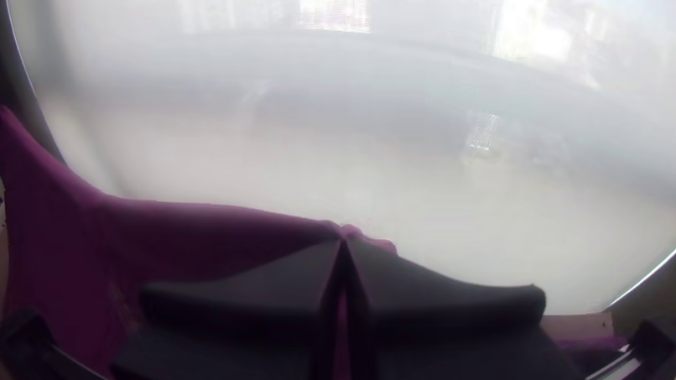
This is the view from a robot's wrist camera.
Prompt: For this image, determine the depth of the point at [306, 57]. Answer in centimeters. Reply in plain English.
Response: From the viewpoint of this photo, the point at [306, 57] is 26.4 centimeters away.

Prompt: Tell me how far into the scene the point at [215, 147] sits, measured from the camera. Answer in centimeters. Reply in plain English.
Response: The distance between the lens and the point at [215, 147] is 39.5 centimeters.

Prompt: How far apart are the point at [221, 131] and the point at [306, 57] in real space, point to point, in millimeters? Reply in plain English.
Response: From the point at [221, 131] to the point at [306, 57] it is 175 millimeters.

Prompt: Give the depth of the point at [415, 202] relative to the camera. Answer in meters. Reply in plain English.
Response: Seen from the camera, the point at [415, 202] lies at a depth of 0.357 meters.

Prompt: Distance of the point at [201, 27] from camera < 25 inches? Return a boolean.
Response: True

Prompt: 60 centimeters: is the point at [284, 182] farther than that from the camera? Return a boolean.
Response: False

